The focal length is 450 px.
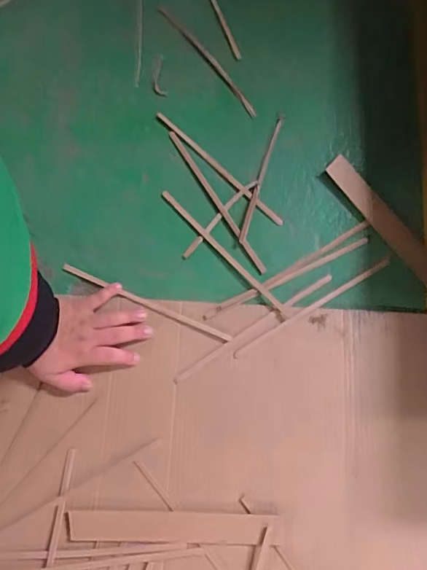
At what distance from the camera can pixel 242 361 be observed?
56.2cm

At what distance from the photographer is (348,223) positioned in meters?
0.614

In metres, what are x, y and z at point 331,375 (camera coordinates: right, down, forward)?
(0.148, 0.113, 0.563)

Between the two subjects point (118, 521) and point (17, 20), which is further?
point (17, 20)

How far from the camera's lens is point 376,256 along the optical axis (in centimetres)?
59.9

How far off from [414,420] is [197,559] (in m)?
0.305

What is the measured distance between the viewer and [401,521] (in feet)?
1.690

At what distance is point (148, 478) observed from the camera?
52.9cm

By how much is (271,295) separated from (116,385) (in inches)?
8.87

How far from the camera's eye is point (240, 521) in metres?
0.516

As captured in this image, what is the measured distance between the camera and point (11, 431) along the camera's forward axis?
542 millimetres

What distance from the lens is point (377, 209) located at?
61.6cm

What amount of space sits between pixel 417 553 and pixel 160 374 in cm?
35.5

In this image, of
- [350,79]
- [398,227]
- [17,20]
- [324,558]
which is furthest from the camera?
[350,79]

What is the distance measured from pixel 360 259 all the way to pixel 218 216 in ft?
0.649

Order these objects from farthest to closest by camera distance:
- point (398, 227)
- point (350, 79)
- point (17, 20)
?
point (350, 79) → point (17, 20) → point (398, 227)

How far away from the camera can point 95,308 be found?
22.30 inches

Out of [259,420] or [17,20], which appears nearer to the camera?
[259,420]

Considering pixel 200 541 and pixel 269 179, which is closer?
pixel 200 541

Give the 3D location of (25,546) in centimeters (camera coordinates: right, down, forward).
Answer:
(-21.1, 29.4, 50.9)

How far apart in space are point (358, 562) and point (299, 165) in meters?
0.484

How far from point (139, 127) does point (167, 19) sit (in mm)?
192

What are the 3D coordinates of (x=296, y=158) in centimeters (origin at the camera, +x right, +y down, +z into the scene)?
(11.0, -16.8, 60.0)
